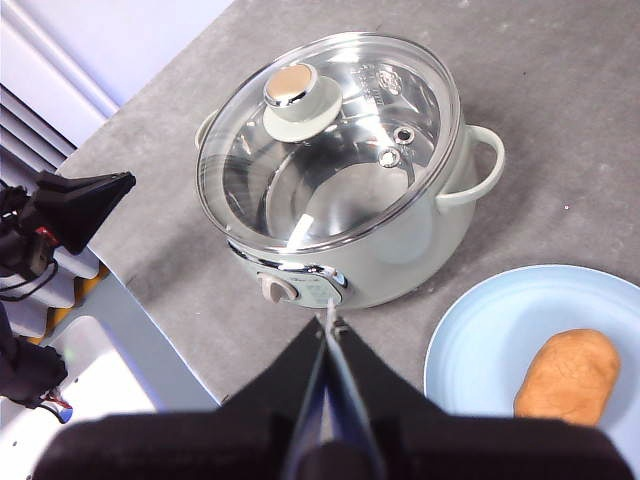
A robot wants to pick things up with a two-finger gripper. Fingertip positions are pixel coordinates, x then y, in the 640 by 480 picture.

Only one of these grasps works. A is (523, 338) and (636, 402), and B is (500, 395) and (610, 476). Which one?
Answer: A

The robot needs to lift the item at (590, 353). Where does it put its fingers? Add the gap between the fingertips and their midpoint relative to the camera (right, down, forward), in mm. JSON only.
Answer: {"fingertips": [[518, 357], [623, 409]], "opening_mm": 74, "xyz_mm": [175, 105, 329]}

